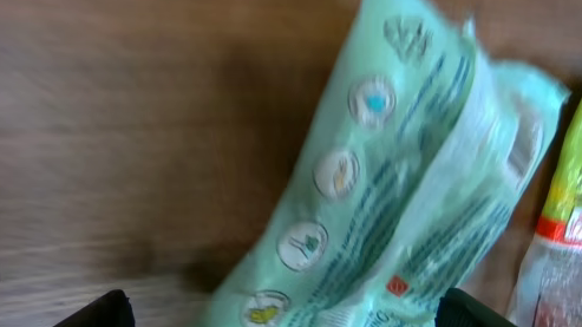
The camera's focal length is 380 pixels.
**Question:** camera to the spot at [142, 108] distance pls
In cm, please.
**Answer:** 10.9

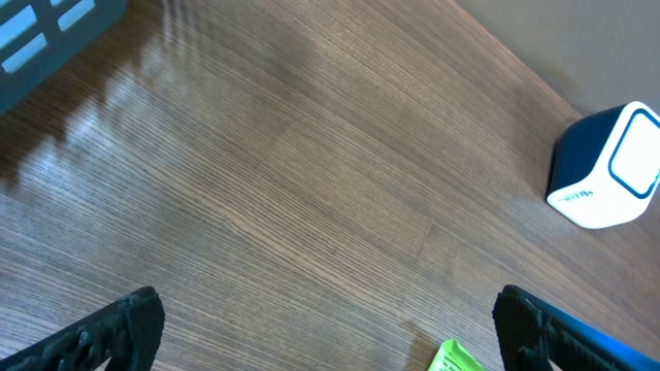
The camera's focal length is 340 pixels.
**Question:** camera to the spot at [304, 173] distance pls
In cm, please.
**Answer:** 28.0

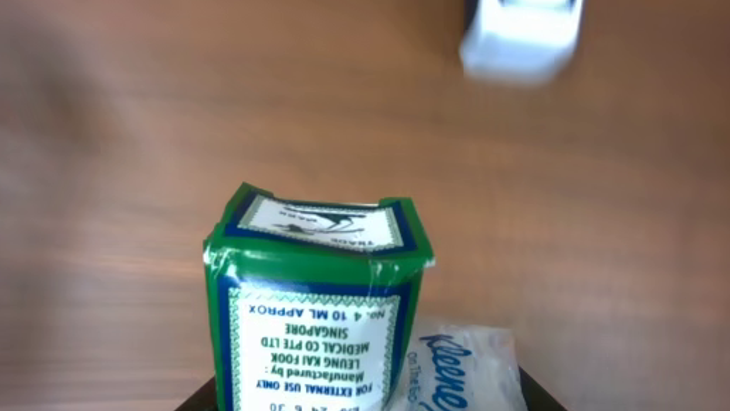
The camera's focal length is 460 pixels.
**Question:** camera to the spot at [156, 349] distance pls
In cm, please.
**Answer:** 34.3

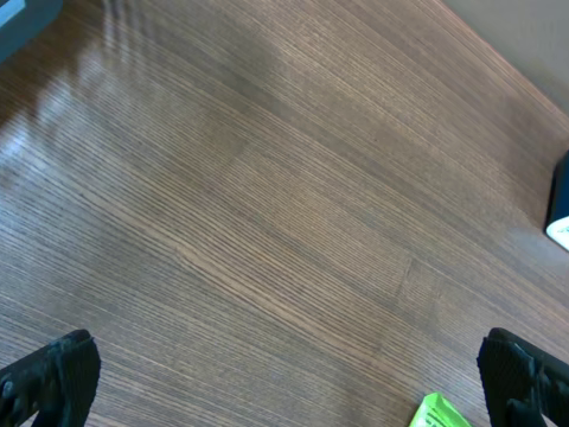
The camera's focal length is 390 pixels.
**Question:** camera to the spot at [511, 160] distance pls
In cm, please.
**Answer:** 39.4

